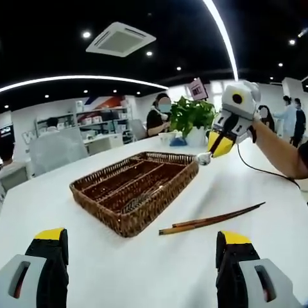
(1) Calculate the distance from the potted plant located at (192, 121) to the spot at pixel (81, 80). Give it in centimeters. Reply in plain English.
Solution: 421.2 centimetres
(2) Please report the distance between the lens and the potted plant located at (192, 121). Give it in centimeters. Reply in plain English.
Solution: Close to 75.5 centimetres.
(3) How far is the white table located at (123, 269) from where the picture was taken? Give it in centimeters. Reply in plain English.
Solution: Estimated at 12.7 centimetres.
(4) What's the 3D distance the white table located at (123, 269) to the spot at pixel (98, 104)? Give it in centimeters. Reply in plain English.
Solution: approx 547.1 centimetres
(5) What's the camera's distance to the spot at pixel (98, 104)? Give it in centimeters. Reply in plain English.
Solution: About 472.7 centimetres.
